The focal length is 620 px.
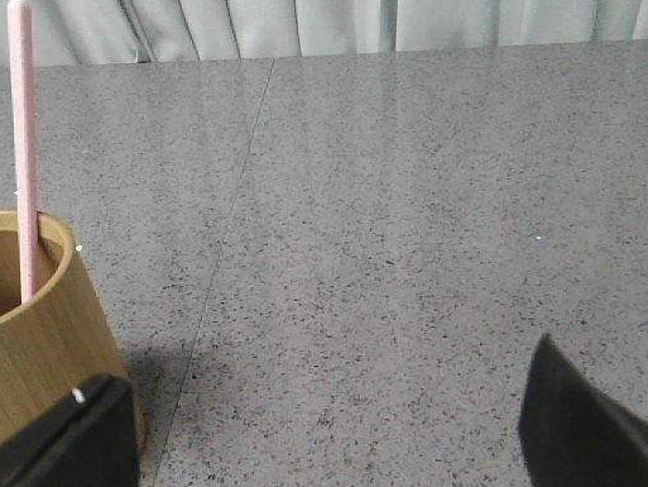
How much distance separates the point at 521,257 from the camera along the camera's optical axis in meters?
0.43

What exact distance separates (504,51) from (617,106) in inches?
6.12

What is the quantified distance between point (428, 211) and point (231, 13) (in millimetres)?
365

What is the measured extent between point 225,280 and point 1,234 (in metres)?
0.17

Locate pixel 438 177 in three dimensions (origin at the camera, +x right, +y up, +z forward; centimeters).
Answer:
(9.3, 5.3, 50.8)

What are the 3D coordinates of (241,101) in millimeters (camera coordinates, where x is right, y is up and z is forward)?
(-84, 144, 634)

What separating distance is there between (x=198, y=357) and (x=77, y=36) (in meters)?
0.51

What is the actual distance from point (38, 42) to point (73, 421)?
29.31 inches

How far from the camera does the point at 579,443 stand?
0.09 meters

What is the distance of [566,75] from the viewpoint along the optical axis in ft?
2.07

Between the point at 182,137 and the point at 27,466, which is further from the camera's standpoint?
the point at 182,137

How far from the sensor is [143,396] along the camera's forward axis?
35.7 cm

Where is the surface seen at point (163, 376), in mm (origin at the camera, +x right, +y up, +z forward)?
(-95, -79, 368)

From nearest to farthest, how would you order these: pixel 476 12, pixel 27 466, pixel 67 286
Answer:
pixel 27 466 → pixel 67 286 → pixel 476 12

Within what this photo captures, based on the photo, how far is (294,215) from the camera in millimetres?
482

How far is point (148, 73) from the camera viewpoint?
70.1 cm

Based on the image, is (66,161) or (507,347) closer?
(507,347)

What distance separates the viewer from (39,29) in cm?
71.6

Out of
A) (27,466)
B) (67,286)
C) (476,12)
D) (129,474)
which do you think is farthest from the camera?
(476,12)

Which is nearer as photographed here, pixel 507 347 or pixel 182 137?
pixel 507 347

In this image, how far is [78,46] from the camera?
731 mm

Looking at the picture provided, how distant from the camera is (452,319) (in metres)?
0.39

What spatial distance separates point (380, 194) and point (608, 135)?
8.16 inches
